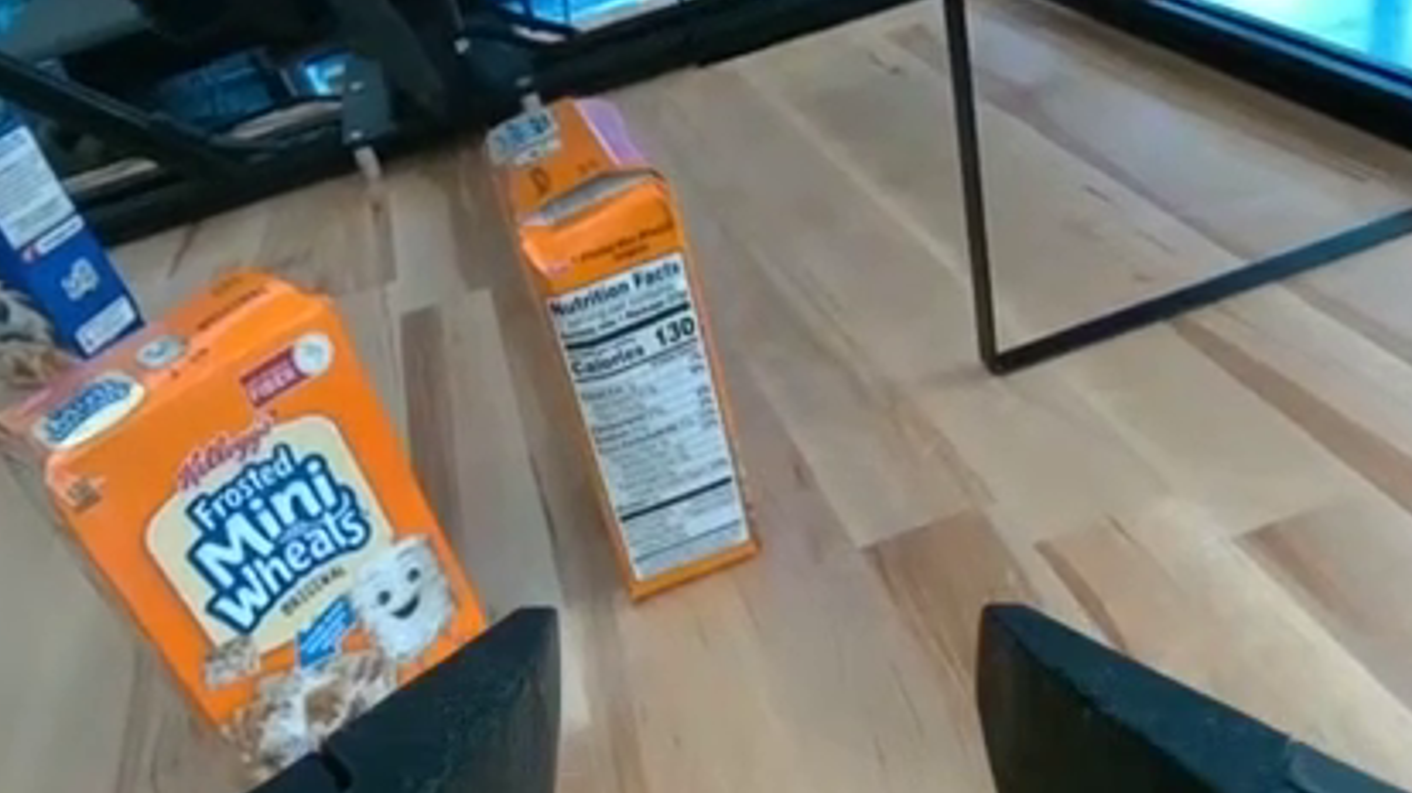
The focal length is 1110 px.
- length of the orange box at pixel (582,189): 5 in.
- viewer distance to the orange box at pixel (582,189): 10 in.
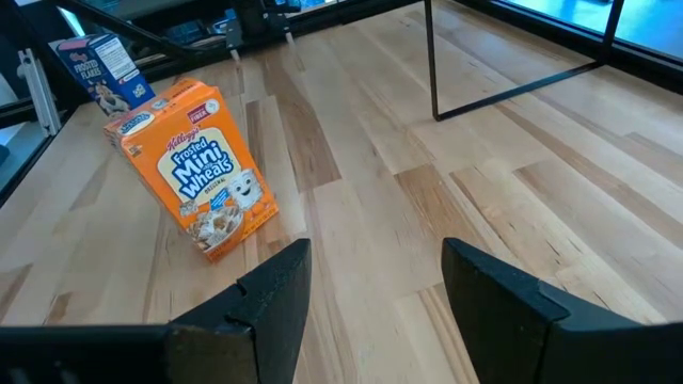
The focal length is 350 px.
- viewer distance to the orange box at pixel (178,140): 9 in.
